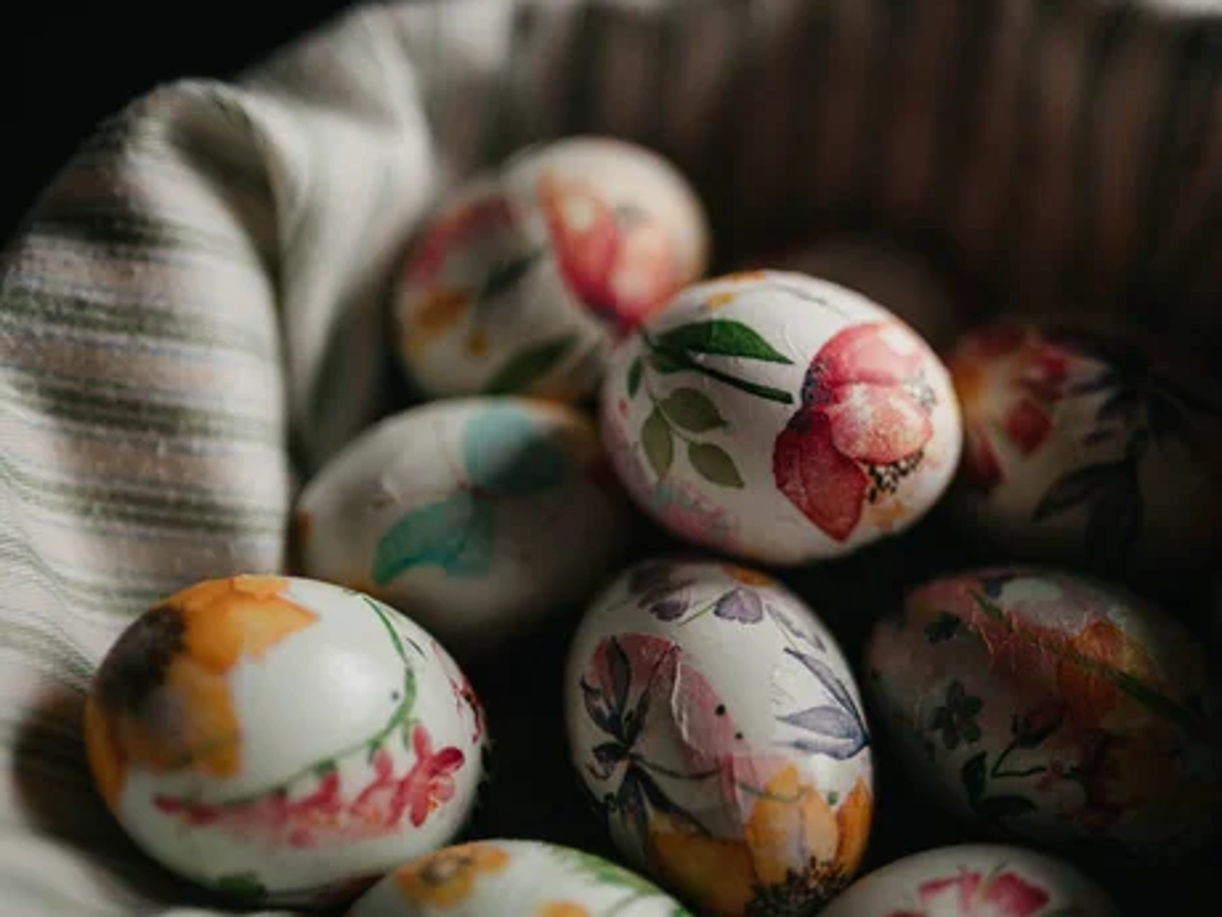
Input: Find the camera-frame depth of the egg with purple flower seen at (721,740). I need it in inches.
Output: Maybe 12.4 in.
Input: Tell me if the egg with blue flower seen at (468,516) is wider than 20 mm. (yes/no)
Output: yes
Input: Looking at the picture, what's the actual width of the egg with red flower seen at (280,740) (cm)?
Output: I'd put it at 4.4 cm.
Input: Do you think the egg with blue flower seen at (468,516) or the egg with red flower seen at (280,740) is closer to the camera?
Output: The egg with red flower is nearer.
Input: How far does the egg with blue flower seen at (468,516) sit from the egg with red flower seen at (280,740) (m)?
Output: Around 0.060 m.
